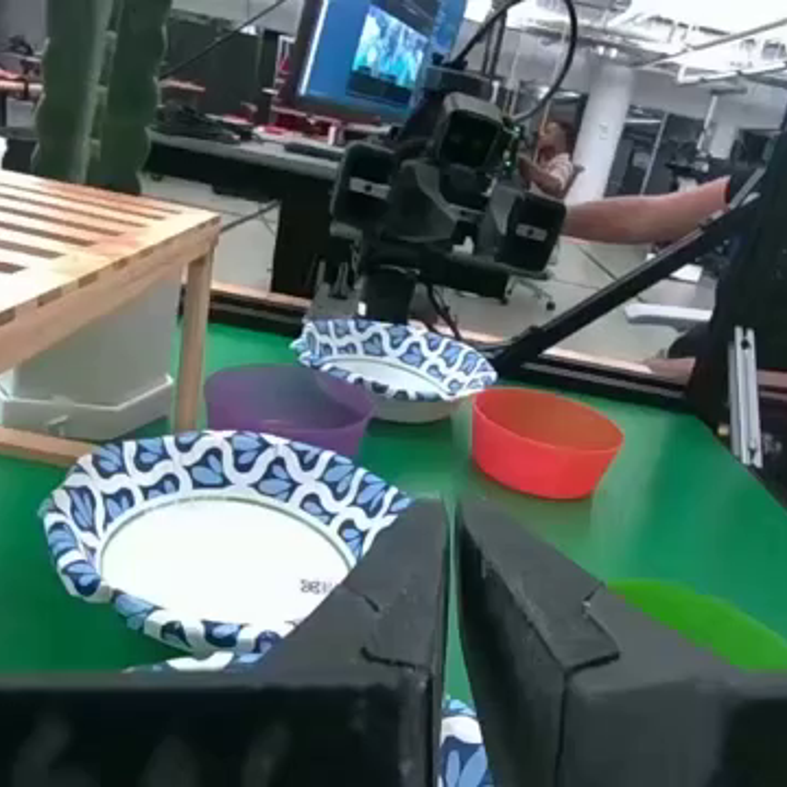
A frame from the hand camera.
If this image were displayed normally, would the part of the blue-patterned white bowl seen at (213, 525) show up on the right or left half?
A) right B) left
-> B
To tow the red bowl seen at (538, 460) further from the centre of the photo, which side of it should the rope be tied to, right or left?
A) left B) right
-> B
